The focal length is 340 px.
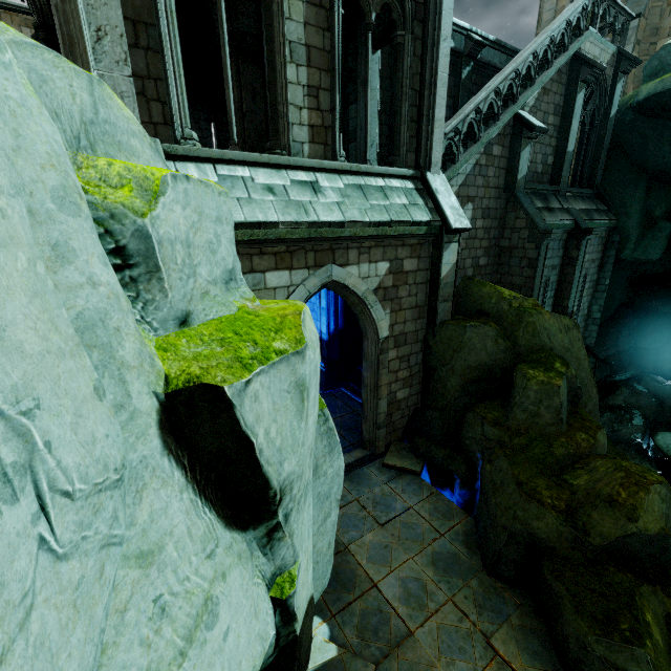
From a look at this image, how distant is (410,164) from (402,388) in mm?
5971

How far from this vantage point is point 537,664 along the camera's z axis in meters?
5.01

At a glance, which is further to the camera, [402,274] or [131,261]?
[402,274]

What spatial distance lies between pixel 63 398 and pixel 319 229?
5.92 m

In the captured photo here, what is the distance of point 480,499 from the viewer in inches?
293

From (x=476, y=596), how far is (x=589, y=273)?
1525 cm

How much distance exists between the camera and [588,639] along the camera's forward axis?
457 centimetres

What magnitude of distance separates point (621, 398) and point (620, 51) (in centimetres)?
1913

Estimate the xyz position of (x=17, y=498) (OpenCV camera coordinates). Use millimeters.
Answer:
(-893, 458, 942)

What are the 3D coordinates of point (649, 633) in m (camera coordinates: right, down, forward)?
(4.19, 3.98, 4.47)

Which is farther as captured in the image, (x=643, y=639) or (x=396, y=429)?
(x=396, y=429)

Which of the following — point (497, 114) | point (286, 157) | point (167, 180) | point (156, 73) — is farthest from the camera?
point (497, 114)

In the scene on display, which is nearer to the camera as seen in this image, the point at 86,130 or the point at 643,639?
the point at 86,130

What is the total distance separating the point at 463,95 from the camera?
12.8 meters

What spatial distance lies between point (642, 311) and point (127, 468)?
92.6ft

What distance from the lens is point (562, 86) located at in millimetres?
12383

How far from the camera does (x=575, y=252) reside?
13.3 m

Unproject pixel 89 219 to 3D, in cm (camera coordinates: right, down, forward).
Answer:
(-115, -54, 158)

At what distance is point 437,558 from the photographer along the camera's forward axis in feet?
21.9

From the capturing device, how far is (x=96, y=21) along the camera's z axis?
4.61m

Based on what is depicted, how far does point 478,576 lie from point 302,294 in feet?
20.9

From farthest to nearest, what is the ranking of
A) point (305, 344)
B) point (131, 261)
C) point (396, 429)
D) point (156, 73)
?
point (396, 429)
point (156, 73)
point (305, 344)
point (131, 261)

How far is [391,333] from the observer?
28.7 ft
